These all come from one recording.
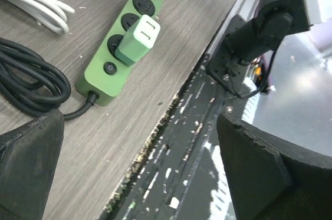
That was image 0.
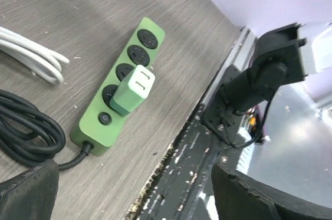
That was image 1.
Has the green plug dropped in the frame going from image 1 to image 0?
No

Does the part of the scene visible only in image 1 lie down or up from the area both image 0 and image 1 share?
Up

